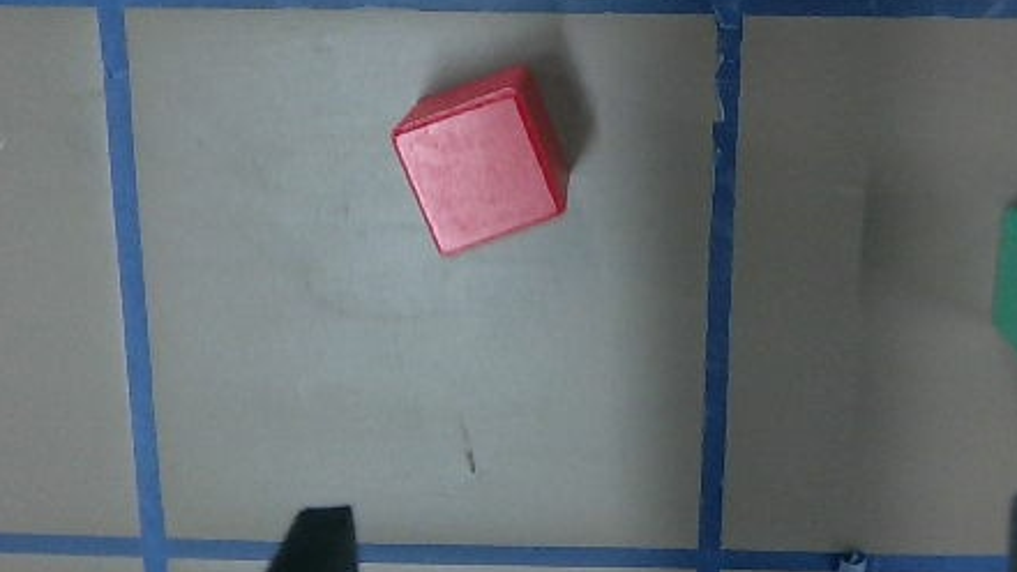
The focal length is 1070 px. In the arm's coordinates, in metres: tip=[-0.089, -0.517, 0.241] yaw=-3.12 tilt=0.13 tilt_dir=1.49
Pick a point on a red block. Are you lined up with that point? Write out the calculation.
Red block: pixel (480, 155)
Where the gripper would land: (632, 124)
Gap right in the picture ~ -0.055 m
Gap up in the picture ~ -0.001 m
Picture right, in the arm's axes = (cos(yaw), sin(yaw)) = (cos(-3.12), sin(-3.12)) = (-1.000, -0.022)
Picture up, in the arm's axes = (-sin(yaw), cos(yaw)) = (0.022, -1.000)
Move = gap right * picture right + gap up * picture up = -0.055 * (-1.000, -0.022) + (-0.001) * (0.022, -1.000) = (0.055, 0.002) m
New position = tip + move = (-0.089, -0.517) + (0.055, 0.002) = (-0.034, -0.515) m
Distance to move = sqrt(0.055**2 + 0.002**2) = 0.055 m
Lined up (within 0.02 m)? 0.055 >= 0.02, so no
